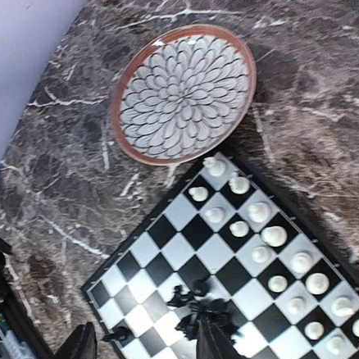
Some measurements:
<question>How far ahead of the fingertips, along the gripper's axis, is the board at (162,253)? (Unit: inches) A rough figure will do. Leave out the unit.</question>
<answer>8</answer>
